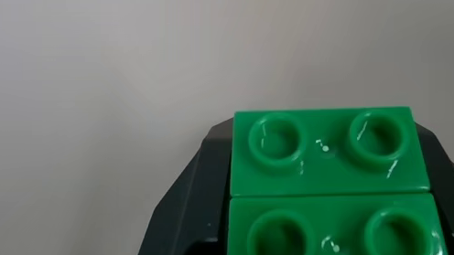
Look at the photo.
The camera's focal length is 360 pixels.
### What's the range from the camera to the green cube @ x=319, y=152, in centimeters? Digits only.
7

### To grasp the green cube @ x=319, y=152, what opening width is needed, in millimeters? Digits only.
17

